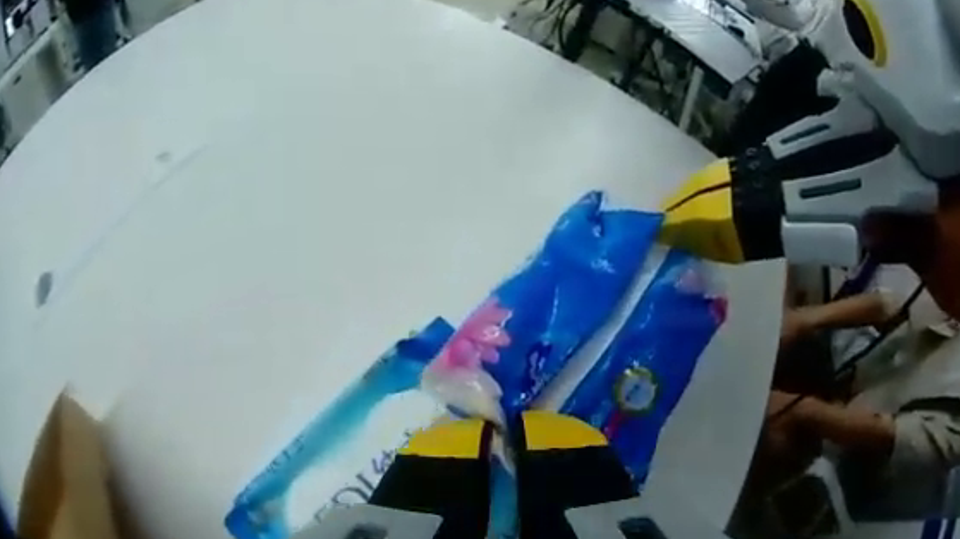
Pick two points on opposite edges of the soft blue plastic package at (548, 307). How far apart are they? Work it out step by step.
Actual span ≈ 3.4 cm
Edge pixels: (513, 276), (585, 340)
Span in pixels = √((585 − 513)² + (340 − 276)²) = 96 px
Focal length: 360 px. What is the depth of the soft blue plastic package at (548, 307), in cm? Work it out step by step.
Depth = focal length × actual span ÷ span in pixels = 360 × 3.4 ÷ 96 = 12.8 cm
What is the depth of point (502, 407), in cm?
10.6
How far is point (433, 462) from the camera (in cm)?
7.9
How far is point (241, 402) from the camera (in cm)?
16.4
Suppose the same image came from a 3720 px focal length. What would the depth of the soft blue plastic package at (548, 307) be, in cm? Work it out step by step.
Depth = focal length × actual span ÷ span in pixels = 3720 × 3.4 ÷ 96 = 131.8 cm
